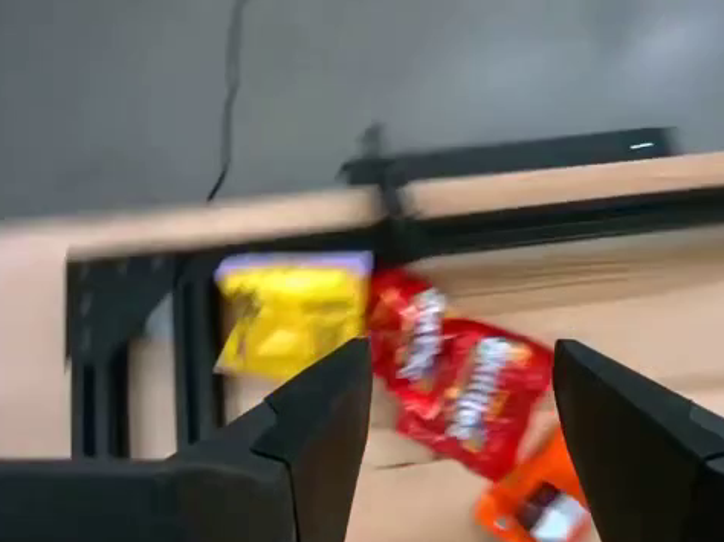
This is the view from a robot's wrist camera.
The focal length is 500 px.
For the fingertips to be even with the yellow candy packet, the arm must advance 14.6 centimeters.
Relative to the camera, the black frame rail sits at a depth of 26.5 centimeters.
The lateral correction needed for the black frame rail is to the left.
